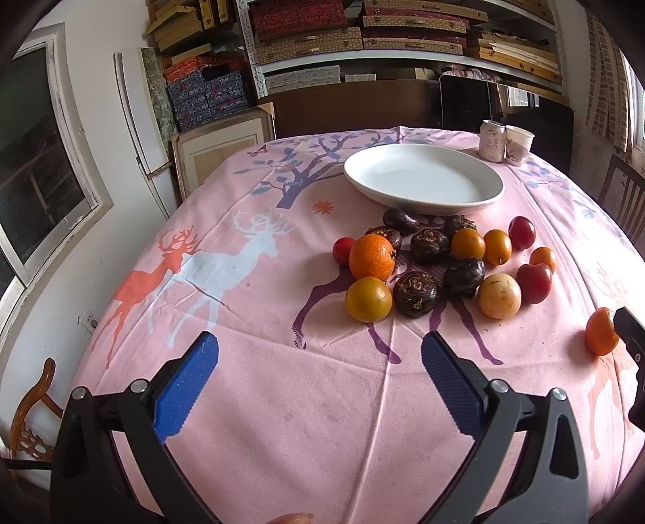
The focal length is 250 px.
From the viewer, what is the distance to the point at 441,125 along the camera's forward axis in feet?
3.310

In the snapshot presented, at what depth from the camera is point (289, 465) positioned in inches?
4.74

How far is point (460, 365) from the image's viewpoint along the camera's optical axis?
7.6cm

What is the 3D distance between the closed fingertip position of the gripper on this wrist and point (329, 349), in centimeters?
6.6

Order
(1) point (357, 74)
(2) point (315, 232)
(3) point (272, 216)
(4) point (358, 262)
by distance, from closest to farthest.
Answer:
(4) point (358, 262) < (2) point (315, 232) < (3) point (272, 216) < (1) point (357, 74)

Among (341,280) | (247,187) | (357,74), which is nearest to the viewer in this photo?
(341,280)

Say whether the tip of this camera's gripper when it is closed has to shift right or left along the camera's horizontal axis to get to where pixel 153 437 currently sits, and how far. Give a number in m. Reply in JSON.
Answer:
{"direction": "left", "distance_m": 0.043}

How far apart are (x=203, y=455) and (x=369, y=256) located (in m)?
0.208

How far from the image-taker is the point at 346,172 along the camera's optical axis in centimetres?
33.6

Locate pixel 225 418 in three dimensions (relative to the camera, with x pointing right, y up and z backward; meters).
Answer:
(-0.069, -0.113, -0.149)

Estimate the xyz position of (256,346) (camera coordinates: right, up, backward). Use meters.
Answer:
(-0.053, -0.069, -0.197)

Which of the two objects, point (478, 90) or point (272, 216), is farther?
point (478, 90)

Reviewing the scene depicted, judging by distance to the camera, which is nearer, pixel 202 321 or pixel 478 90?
pixel 202 321

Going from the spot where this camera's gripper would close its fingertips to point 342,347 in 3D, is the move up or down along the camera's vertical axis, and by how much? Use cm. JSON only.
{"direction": "down", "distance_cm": 3.0}

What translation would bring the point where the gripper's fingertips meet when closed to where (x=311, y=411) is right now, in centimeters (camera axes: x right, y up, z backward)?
(-0.5, -6.6, -2.0)

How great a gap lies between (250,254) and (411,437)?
0.252 metres

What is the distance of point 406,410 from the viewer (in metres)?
0.139

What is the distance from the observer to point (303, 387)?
166 mm

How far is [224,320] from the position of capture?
221 mm

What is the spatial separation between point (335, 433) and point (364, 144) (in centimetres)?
57.4

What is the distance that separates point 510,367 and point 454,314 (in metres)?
0.071

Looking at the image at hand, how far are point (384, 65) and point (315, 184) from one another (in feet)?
3.838

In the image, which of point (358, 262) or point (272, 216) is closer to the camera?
point (358, 262)

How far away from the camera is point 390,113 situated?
1.050 metres

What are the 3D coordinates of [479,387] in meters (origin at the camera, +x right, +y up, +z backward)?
(0.053, -0.041, -0.063)

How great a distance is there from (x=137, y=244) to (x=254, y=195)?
107.7 cm

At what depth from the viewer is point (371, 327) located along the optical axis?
19.8 centimetres
